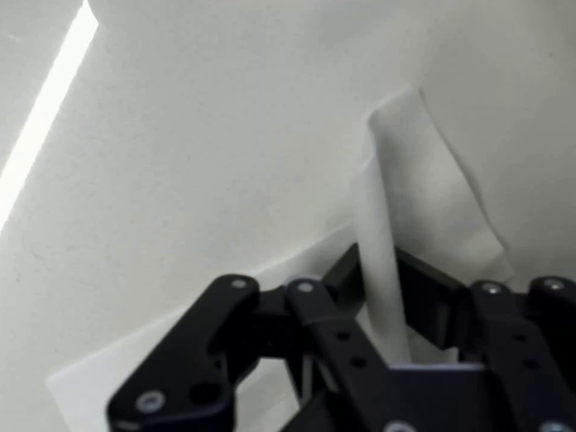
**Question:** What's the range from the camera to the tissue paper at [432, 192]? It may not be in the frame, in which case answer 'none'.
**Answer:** 161 mm

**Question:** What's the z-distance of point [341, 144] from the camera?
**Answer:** 160 mm

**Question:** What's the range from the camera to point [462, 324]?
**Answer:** 128 mm

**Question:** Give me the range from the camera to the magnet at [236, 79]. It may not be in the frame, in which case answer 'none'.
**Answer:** none

